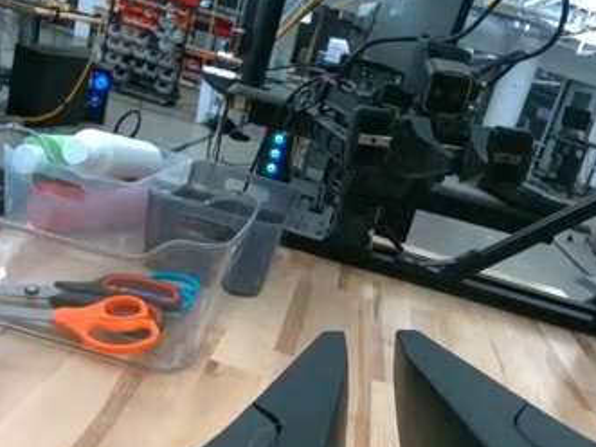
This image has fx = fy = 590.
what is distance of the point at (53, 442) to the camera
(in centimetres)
32.8 centimetres
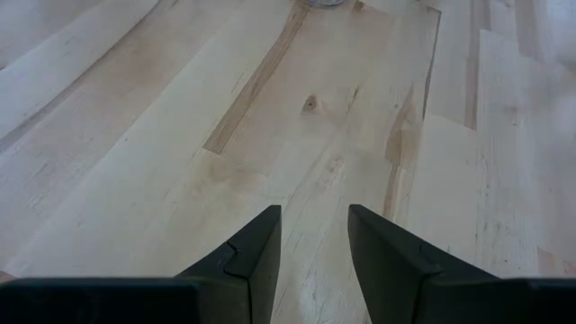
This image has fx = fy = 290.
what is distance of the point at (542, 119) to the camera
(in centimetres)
25.0 centimetres
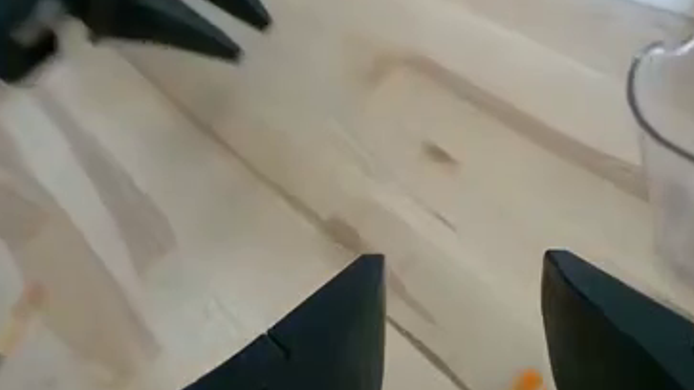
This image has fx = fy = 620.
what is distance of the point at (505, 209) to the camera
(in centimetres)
30.7 centimetres
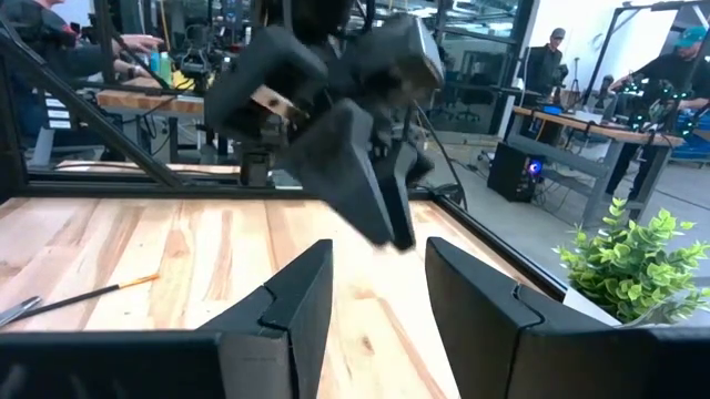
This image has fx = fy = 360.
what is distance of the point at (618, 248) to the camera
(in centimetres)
32.8 centimetres
